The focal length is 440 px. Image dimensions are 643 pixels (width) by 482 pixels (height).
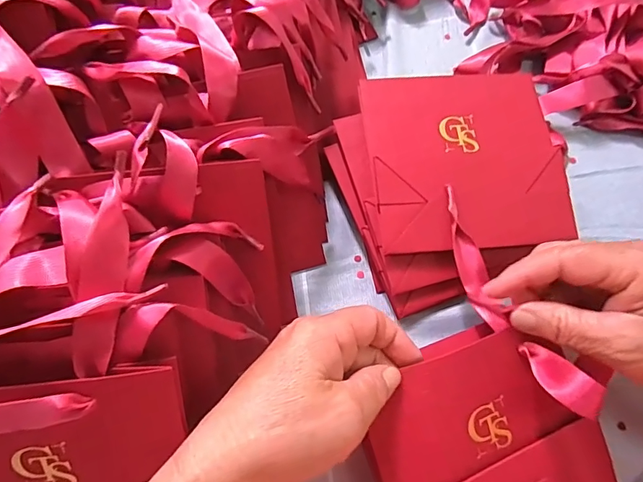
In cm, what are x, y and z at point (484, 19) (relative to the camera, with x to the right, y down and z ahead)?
(15.6, -21.1, 42.3)

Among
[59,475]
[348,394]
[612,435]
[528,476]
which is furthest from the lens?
[612,435]

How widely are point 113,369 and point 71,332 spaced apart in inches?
1.08

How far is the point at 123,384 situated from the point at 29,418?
4.5 cm

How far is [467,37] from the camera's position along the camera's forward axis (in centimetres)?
42.0

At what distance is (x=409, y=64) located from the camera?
40.4 centimetres

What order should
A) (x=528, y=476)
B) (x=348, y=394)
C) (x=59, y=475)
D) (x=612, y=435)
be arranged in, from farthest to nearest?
1. (x=612, y=435)
2. (x=528, y=476)
3. (x=59, y=475)
4. (x=348, y=394)

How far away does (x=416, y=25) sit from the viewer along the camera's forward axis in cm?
42.7

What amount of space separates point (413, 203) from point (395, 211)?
0.01 m

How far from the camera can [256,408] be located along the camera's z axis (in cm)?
18.7

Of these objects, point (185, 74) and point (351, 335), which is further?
point (185, 74)

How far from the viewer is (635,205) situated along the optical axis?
0.36m

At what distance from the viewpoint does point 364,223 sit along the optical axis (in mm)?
316

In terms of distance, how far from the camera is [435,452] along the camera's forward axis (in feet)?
0.79

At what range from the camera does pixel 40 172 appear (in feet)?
0.80

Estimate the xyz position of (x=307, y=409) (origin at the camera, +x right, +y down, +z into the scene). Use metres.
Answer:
(-0.006, 0.071, 0.187)

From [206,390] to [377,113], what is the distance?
0.740 ft

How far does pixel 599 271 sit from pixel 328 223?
0.18 meters

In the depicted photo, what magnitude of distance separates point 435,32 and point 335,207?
0.22 metres

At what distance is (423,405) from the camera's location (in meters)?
0.24

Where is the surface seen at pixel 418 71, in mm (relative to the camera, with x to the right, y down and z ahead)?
(88, -154, 403)

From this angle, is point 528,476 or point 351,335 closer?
point 351,335
